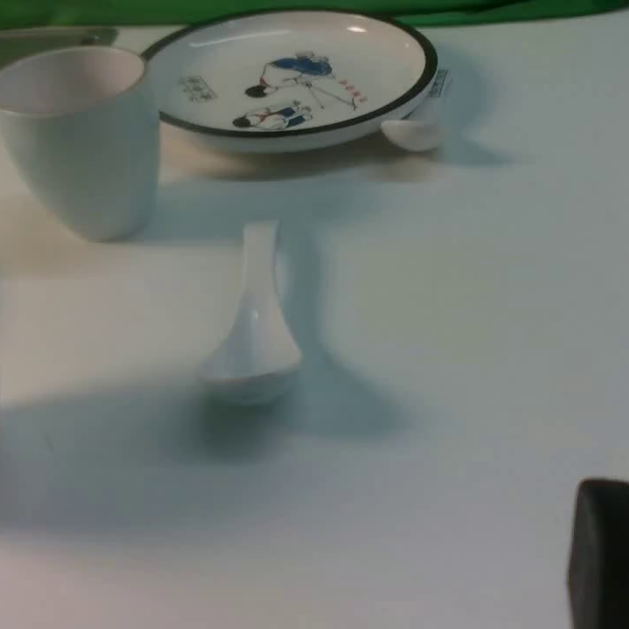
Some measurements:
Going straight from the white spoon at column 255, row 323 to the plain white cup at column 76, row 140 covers 11.1 cm.
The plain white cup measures 6.5 cm across.
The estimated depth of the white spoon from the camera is 34.3 cm.
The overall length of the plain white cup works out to 9.3 cm.
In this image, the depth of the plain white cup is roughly 34.5 cm.
